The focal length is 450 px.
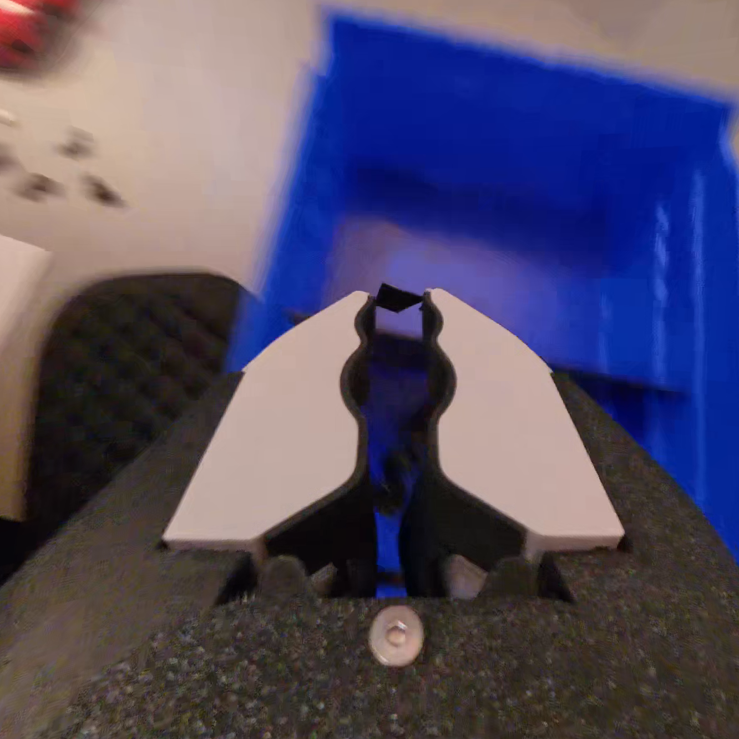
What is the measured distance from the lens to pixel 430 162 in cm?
28.0

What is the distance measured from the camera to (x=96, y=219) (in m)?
0.288

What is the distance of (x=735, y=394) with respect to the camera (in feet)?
0.605

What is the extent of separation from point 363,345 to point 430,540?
16.7 centimetres

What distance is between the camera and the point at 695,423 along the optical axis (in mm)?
203

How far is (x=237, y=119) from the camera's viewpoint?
298 millimetres

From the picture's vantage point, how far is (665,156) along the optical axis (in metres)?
0.231

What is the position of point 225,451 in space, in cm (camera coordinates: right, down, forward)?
(-2.4, 1.3, 8.0)

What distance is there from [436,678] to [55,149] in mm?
364

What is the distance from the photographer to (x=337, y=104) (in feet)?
0.747

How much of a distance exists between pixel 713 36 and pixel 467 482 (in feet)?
1.506

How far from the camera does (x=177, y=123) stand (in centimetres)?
29.7

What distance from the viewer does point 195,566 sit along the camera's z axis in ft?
0.214

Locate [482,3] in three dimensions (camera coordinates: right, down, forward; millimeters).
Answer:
(88, -284, 313)

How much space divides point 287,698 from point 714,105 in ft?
0.934

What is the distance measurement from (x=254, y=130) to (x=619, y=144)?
0.232 metres

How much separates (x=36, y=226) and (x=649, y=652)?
35.4cm

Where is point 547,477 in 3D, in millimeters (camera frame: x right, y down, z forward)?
(29, 17, 73)
